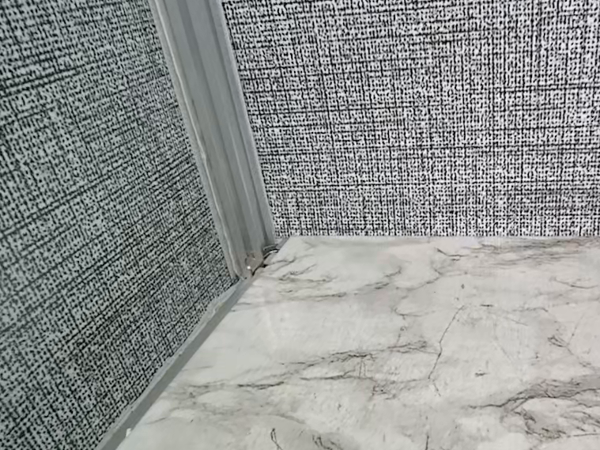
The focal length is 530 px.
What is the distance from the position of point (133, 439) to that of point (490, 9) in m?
0.393

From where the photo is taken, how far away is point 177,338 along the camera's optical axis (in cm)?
49.8

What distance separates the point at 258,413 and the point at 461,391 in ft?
0.401

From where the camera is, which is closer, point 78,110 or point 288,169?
point 78,110

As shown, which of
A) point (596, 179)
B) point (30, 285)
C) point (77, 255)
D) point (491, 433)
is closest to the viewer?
point (491, 433)

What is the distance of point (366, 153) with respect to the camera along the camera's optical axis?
0.520m

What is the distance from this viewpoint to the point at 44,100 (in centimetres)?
40.1

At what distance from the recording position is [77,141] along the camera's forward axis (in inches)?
16.61

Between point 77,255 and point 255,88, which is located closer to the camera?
point 77,255

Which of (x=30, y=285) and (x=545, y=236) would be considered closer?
(x=30, y=285)

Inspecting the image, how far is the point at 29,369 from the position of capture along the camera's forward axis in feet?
1.212

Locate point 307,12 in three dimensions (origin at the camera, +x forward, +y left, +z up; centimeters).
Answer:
(49.3, -1.4, 16.6)

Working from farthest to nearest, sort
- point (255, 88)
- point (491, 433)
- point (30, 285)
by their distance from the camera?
point (255, 88) → point (30, 285) → point (491, 433)

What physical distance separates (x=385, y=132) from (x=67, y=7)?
25.0 centimetres

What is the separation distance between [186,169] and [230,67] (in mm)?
94

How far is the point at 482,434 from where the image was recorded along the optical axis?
261mm

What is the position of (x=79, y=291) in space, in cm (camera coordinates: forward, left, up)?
(41.1, 14.6, -4.7)

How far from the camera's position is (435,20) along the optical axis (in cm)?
45.5

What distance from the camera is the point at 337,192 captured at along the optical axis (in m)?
0.544

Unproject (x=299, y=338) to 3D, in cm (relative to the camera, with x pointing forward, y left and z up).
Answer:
(38.0, -0.2, -7.7)

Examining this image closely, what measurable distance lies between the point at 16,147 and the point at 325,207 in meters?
0.263

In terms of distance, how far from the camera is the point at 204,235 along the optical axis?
0.545 m

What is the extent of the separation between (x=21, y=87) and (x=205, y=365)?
7.62 inches
